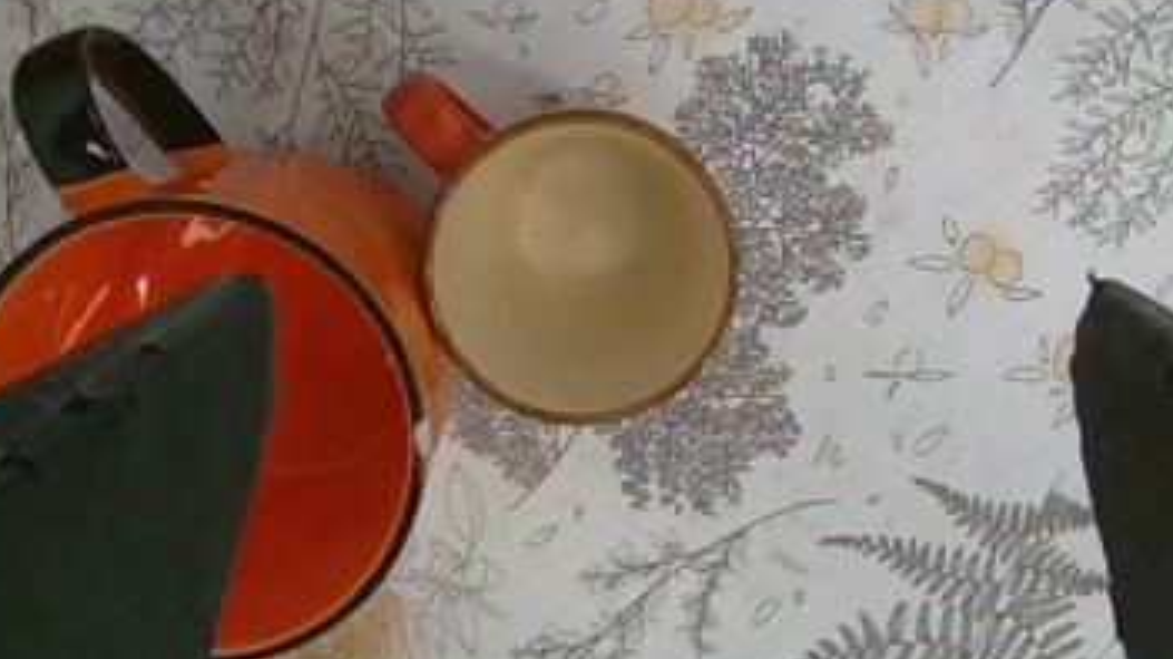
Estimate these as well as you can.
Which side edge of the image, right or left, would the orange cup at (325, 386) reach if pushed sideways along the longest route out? right
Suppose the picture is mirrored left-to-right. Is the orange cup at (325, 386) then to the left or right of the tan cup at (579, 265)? right
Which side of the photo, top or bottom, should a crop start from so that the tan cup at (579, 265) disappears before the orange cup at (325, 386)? top
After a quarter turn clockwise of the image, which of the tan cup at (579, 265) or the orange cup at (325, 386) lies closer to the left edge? the orange cup
